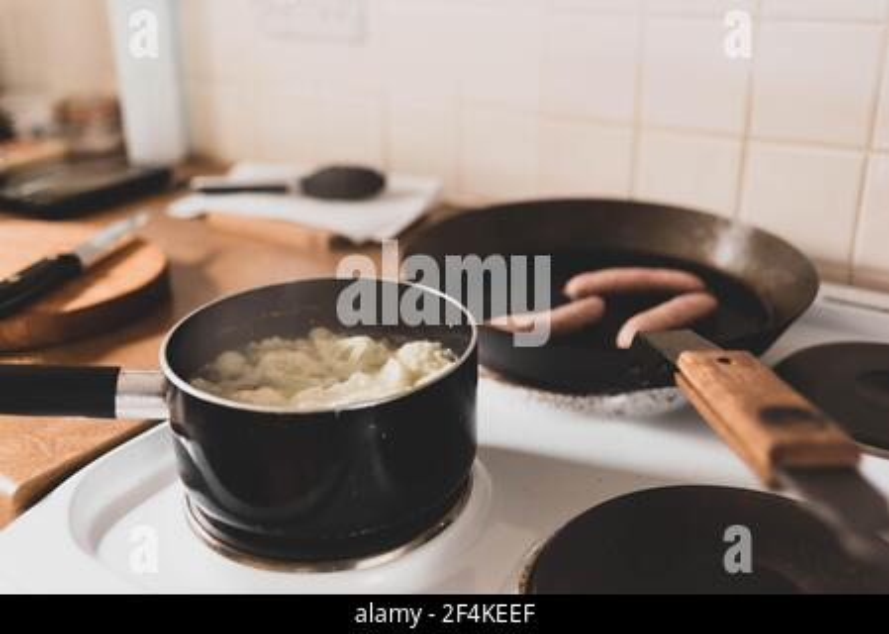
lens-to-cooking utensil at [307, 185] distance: 1.24 metres
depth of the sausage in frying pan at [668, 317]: 0.92 metres
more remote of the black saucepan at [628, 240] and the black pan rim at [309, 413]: The black saucepan
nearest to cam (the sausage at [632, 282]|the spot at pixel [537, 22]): The sausage at [632, 282]
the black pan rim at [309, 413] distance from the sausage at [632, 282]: 0.35 metres
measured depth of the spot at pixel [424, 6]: 1.23 metres
